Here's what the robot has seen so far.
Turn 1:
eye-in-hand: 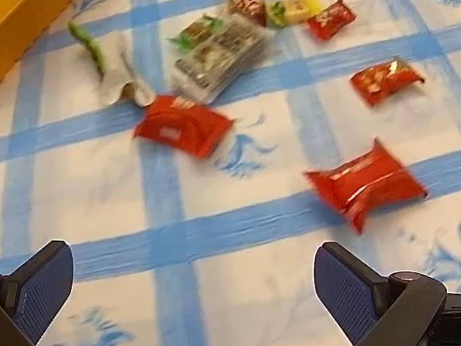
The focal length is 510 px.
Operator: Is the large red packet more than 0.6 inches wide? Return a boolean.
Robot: True
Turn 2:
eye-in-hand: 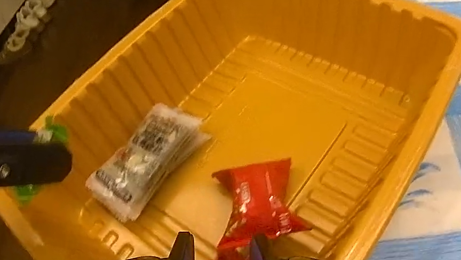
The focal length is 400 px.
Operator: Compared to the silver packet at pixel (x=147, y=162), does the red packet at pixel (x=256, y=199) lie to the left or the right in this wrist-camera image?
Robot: Right.
